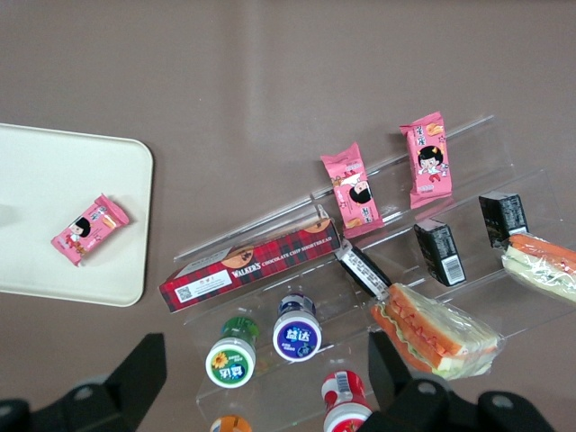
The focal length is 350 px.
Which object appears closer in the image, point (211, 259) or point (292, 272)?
point (211, 259)

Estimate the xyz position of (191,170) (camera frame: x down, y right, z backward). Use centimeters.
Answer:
(-7.1, -15.7, -53.9)

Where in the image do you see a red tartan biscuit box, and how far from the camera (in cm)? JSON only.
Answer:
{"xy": [250, 266], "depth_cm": 43.9}

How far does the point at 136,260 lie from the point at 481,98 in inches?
23.31

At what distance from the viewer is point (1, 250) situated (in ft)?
1.821

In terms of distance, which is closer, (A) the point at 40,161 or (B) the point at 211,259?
(B) the point at 211,259

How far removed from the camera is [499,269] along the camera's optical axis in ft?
1.796

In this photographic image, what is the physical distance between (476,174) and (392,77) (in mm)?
197

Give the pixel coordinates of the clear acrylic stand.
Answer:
(468, 153)

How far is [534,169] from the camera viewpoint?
1.745 ft

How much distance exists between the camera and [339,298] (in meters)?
0.542

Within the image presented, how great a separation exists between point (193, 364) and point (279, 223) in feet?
0.911

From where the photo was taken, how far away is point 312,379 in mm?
536

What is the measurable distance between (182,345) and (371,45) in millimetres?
559

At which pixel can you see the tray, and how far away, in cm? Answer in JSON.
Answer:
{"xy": [54, 166], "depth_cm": 53.8}

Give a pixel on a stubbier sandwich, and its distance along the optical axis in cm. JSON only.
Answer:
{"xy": [440, 330], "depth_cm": 31.2}

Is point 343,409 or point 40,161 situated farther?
point 40,161

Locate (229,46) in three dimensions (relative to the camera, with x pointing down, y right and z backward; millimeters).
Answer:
(-256, -95, -518)

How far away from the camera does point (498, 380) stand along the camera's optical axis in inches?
22.46

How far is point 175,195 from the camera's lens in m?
0.543

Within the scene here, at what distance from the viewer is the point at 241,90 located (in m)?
0.525
